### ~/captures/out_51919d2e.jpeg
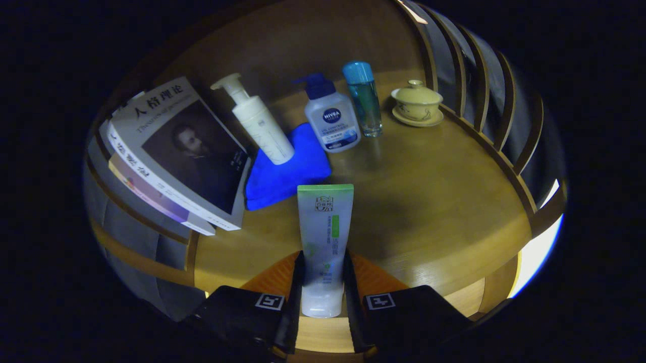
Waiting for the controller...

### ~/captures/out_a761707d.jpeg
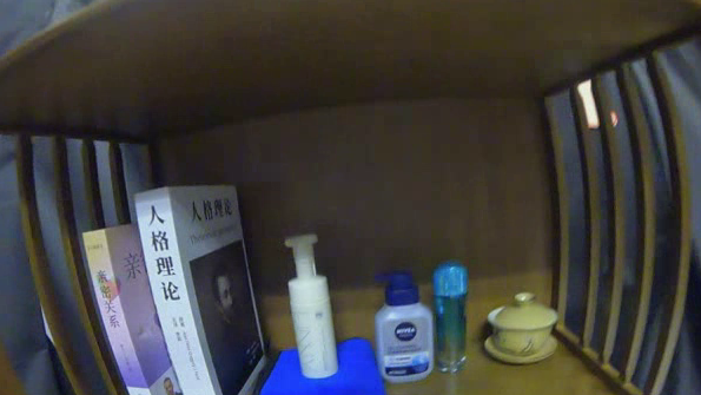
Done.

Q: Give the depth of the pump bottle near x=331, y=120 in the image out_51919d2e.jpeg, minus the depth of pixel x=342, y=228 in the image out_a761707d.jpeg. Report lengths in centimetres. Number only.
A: -30.1
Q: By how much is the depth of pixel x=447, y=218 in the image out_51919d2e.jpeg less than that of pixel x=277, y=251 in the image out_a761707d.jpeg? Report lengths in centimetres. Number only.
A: 35.7
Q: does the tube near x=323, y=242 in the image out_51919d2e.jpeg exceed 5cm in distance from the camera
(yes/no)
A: Yes
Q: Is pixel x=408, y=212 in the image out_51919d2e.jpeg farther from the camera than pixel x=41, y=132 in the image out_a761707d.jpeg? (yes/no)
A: No
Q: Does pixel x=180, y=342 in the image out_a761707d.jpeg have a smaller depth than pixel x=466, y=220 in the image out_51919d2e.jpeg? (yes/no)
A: No
